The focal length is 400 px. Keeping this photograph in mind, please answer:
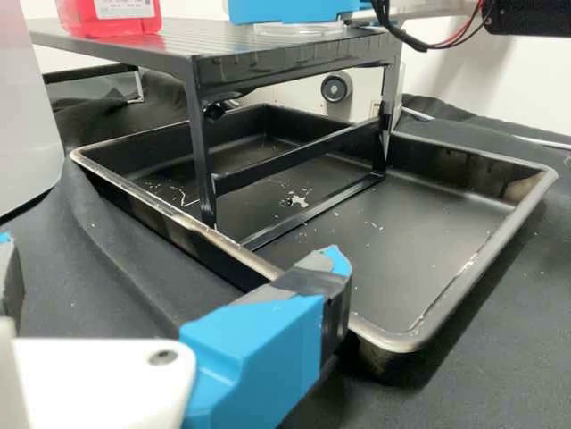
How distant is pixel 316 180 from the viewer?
44.8cm

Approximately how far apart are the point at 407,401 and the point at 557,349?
0.339 ft

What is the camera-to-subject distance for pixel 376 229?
35.7 cm

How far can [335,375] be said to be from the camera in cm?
22.4

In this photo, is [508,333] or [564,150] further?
[564,150]

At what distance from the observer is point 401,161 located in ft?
1.481

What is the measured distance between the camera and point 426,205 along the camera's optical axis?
15.58 inches

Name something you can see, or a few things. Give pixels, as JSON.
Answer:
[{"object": "black tray", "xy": [464, 269]}]

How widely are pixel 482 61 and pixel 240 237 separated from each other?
0.517 meters

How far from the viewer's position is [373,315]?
0.267 meters

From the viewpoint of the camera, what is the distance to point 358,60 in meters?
0.342

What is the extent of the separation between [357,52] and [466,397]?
0.872ft

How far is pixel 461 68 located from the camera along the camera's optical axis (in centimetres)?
65.2

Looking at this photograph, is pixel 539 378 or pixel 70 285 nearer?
pixel 539 378

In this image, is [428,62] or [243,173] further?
[428,62]

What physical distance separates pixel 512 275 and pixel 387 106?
20.7 cm

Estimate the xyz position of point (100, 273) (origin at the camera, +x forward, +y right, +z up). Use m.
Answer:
(0.297, -0.135, -0.043)

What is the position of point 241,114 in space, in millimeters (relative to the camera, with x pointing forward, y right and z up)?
(544, -57, 138)
